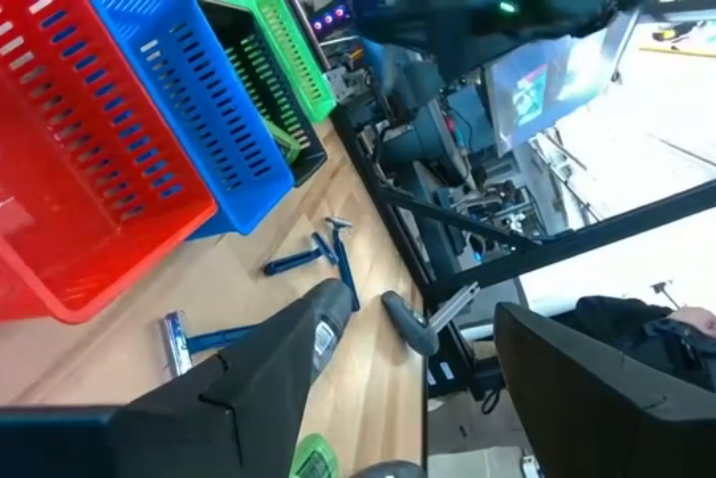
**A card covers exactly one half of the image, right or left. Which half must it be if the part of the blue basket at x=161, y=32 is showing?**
right

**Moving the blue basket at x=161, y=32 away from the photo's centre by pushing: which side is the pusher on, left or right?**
right

